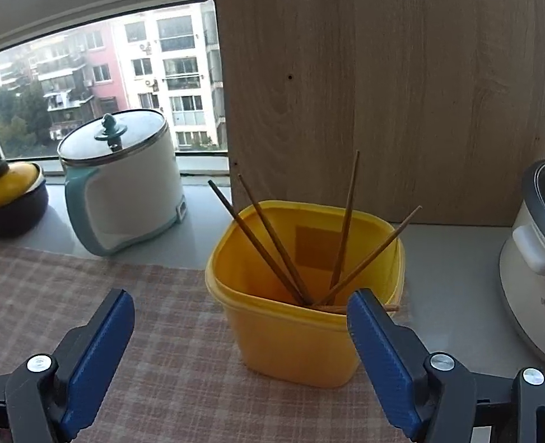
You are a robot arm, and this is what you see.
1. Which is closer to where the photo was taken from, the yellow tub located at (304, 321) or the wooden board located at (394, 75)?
The yellow tub.
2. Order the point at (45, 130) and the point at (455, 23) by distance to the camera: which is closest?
The point at (455, 23).
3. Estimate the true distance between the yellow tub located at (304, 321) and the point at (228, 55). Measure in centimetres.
34.9 cm.
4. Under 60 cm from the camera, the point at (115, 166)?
Yep.
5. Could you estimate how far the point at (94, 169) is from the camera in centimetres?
38.2 cm.
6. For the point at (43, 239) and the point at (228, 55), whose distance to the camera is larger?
The point at (43, 239).
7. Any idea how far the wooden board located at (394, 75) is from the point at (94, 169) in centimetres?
39.6 cm.
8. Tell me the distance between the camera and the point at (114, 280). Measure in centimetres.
42.3 cm.
